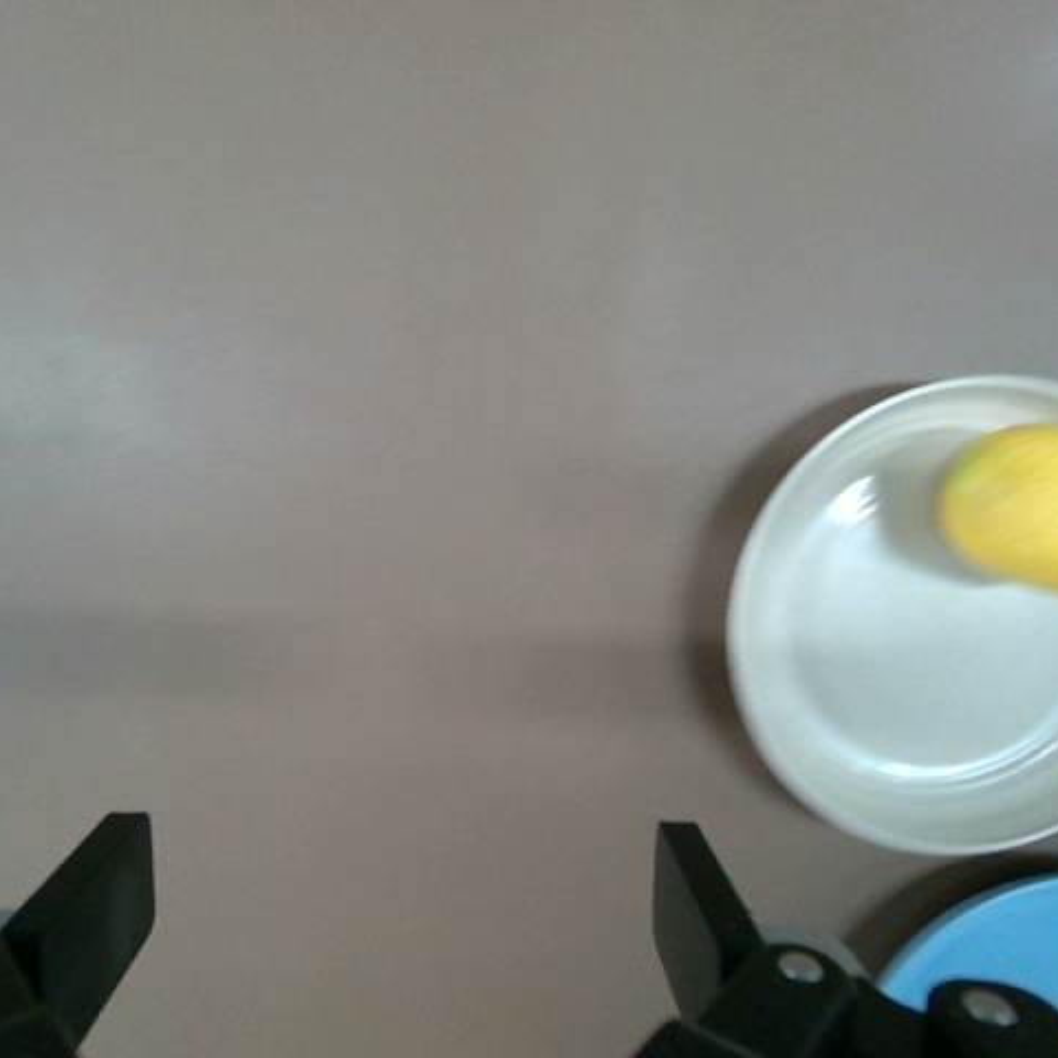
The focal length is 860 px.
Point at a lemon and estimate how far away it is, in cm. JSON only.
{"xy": [1048, 505], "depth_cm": 29.8}
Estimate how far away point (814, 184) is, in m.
0.346
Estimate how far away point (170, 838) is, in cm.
37.4
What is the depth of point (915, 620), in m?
0.358
